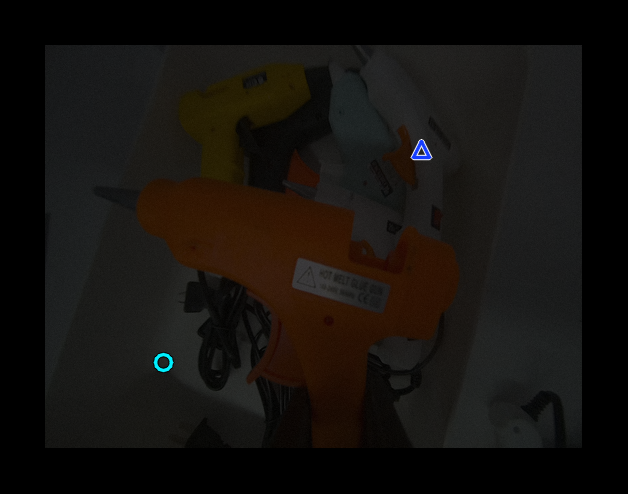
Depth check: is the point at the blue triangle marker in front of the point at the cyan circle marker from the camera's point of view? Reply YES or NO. YES.
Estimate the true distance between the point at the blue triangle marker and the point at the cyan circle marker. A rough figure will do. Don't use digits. Two hundred eighty-two millimetres.
